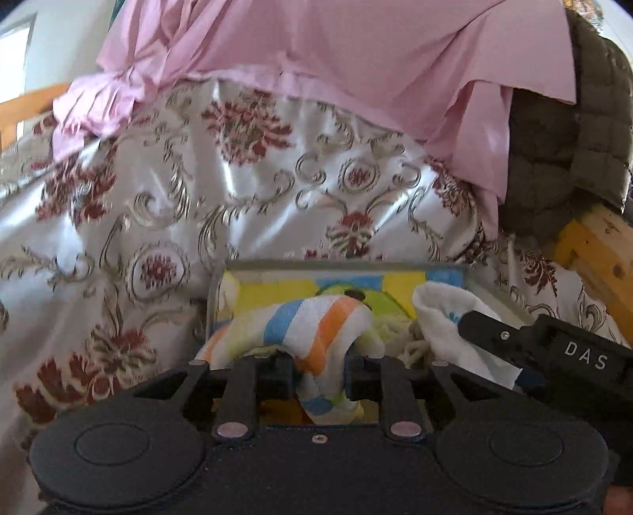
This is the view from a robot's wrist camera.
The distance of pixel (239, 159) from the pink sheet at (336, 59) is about 0.484 m.
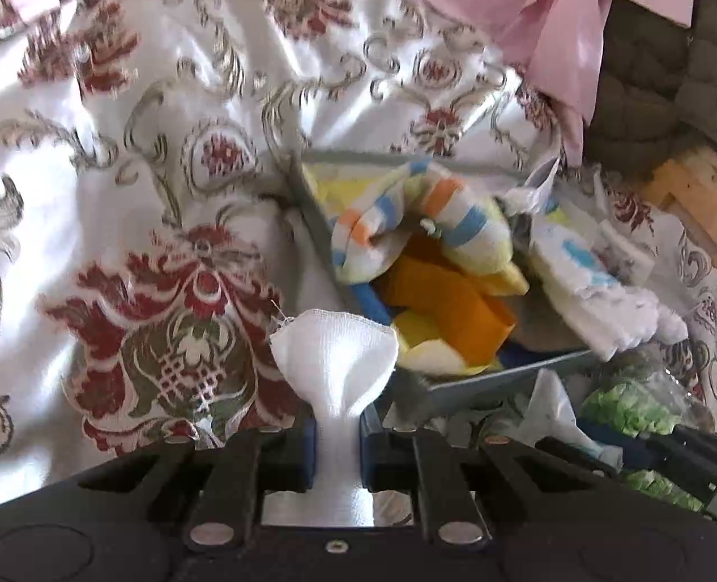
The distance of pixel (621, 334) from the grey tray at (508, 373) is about 0.090 m.
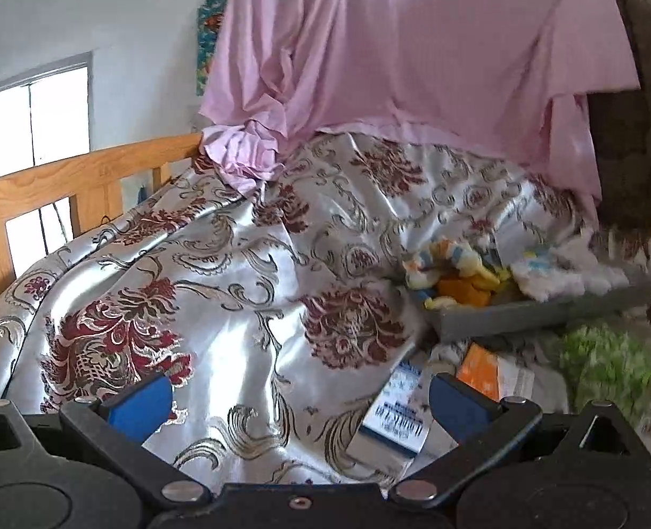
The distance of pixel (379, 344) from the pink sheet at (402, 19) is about 1.005 m.
